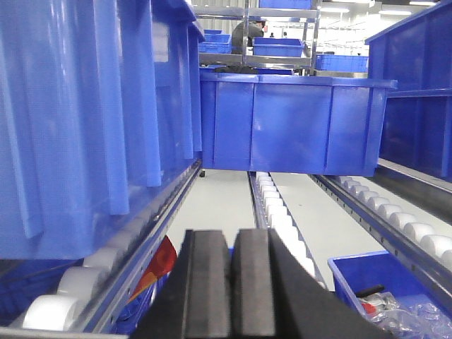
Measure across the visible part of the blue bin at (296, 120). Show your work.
Actual span ≈ 16.8 cm
Opposite edges: (294, 172), (298, 76)
Span in the image = √((298 - 294)² + (172 - 76)²) = 96 px
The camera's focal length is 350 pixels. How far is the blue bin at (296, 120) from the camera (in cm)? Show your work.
Distance from the camera = focal length × actual span / span in the image = 350 × 16.8 / 96 = 61.2 cm
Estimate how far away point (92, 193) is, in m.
0.21
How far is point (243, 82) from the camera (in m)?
0.61
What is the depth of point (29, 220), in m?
0.20
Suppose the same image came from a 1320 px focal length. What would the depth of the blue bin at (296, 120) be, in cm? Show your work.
Distance from the camera = focal length × actual span / span in the image = 1320 × 16.8 / 96 = 231.0 cm
